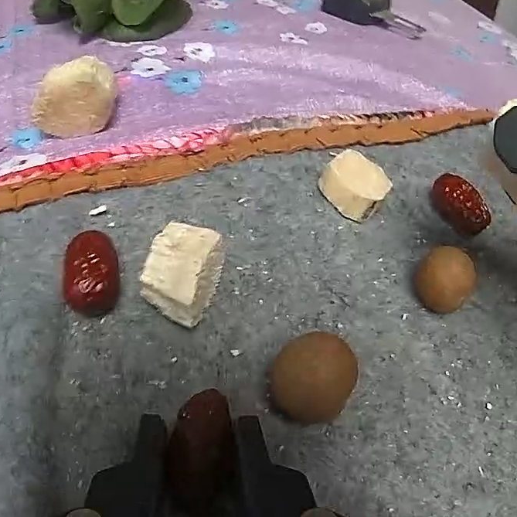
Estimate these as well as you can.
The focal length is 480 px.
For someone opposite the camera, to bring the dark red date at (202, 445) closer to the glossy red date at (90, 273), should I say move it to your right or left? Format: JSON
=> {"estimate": "right"}
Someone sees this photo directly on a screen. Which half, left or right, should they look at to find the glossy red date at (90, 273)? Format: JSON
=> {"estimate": "left"}
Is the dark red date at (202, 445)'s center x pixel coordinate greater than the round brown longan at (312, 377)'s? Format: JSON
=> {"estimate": "no"}
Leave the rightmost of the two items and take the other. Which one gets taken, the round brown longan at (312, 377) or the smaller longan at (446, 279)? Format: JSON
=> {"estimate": "the round brown longan"}
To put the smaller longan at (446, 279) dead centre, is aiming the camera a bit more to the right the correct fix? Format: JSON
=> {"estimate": "yes"}
